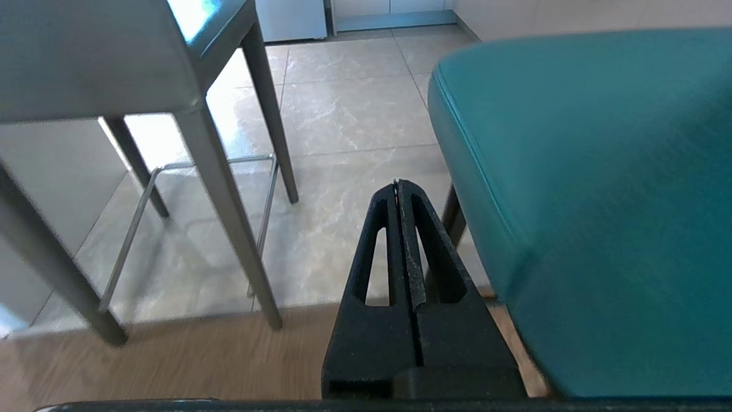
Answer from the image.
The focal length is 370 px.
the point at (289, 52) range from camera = 197 centimeters
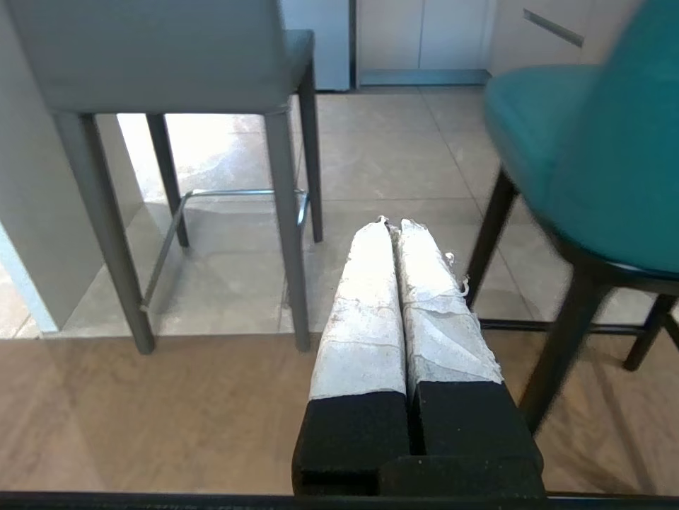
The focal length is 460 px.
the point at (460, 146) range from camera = 185 centimeters
